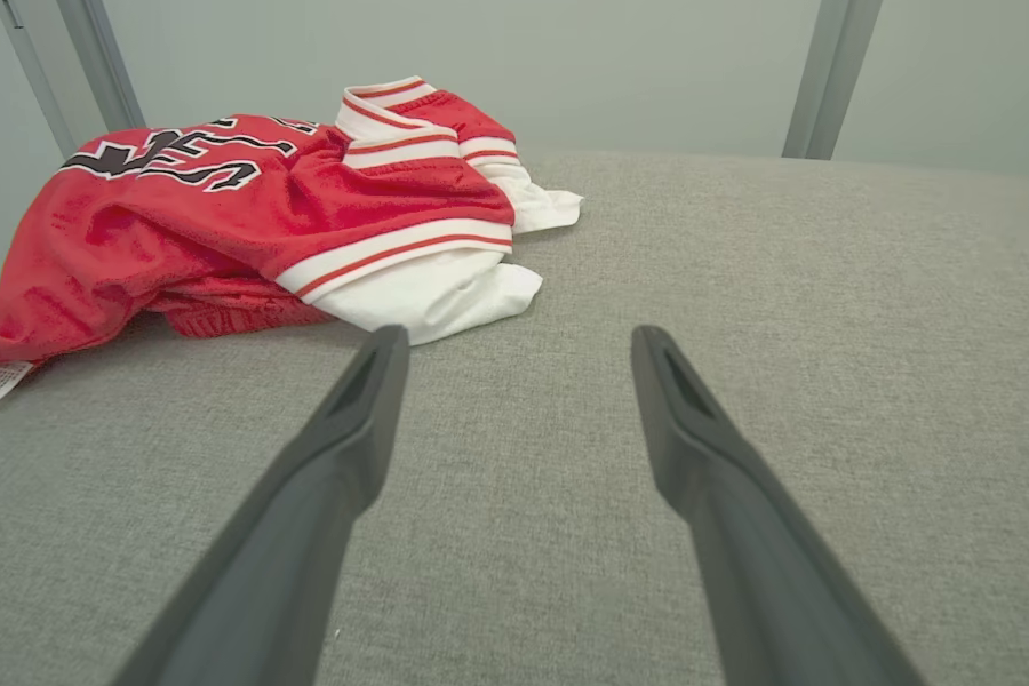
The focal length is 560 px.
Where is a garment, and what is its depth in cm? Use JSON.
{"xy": [242, 223], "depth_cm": 26.7}
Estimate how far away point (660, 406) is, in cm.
8.6
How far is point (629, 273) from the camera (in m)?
0.304
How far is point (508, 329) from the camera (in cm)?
27.1
